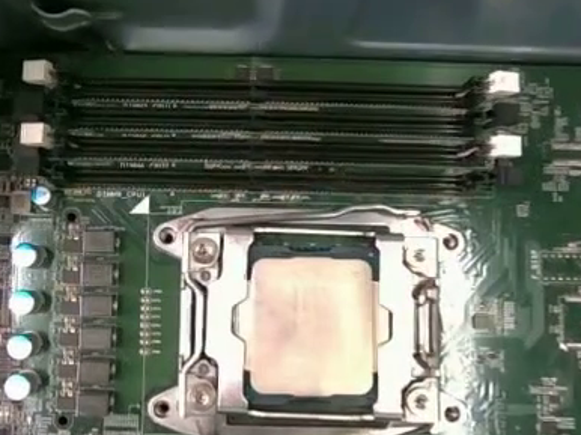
The camera depth at the surface at column 264, row 261 is 19 cm.
The distance between the lens and the cpu cover at column 206, row 321 is 19 cm.
The distance from the camera to the surface at column 572, row 423 is 20 cm.
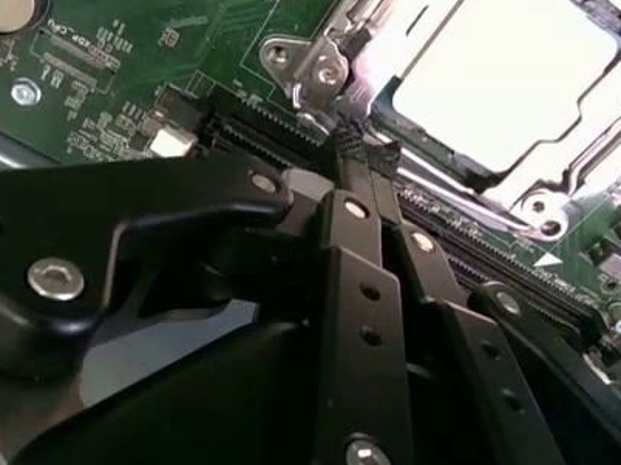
The camera depth at the cover at column 515, row 50 is 14 cm.
The distance between the lens and the surface at column 277, row 153 is 17 cm.
The distance from the camera to the surface at column 244, row 183 is 11 cm.
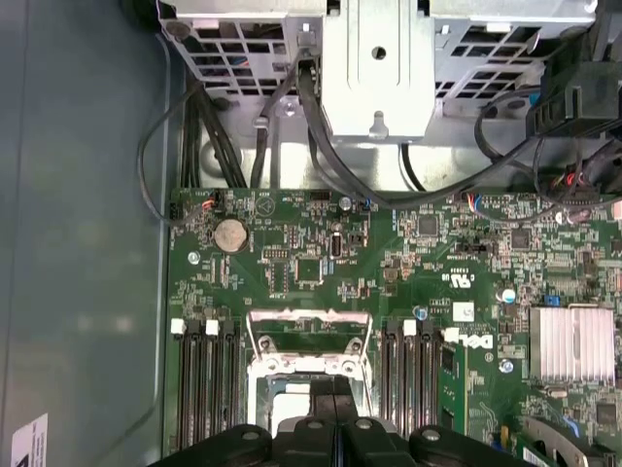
The camera depth at the finned heatsink at column 573, row 341 is 23 cm.
The distance between the lens and the surface at column 20, row 249 is 12 cm.
The distance from the camera to the surface at column 133, row 125 is 20 cm.
